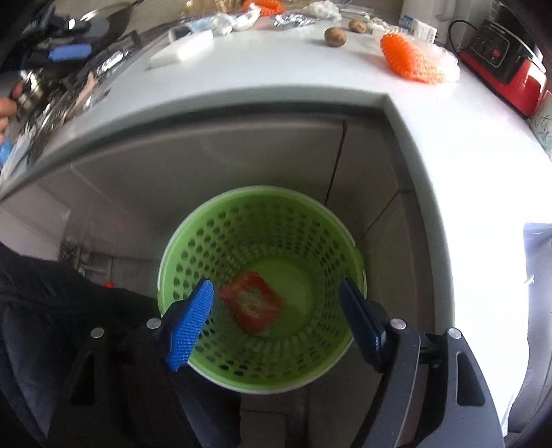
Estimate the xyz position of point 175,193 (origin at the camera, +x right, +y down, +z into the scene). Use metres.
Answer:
(-0.173, -0.058, 0.337)

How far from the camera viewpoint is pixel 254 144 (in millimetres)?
232

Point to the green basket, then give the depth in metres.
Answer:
(241, 220), 0.348 metres

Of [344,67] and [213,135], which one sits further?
[213,135]

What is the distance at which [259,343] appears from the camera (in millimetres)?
413

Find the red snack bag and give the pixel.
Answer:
(253, 301)

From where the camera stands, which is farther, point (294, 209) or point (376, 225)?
point (294, 209)

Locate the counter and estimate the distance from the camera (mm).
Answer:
(310, 69), 164 mm

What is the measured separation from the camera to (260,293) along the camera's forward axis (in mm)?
462

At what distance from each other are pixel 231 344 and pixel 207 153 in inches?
12.44

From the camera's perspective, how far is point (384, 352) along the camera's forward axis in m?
0.061

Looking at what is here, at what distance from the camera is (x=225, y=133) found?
0.705 feet

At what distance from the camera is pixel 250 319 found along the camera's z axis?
437mm

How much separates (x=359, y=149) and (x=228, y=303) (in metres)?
0.406

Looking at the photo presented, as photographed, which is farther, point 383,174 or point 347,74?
point 383,174

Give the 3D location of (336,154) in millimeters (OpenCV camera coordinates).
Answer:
(75, -89, 243)

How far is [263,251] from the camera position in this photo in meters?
0.483

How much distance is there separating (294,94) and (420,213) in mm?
142

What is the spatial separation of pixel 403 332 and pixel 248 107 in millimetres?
210

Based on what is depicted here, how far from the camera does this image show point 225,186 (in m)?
0.321
